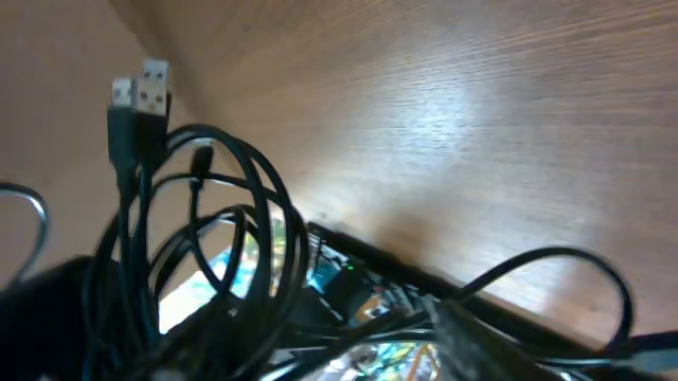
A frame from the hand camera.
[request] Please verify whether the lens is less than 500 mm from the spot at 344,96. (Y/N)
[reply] Y.
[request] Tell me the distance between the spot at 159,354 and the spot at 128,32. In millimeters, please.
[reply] roughly 936 mm
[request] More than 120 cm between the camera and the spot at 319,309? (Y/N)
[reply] N.
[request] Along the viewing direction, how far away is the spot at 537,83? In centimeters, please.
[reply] 16 cm or so.
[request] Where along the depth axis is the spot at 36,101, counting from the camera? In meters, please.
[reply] I'd say 0.72 m.
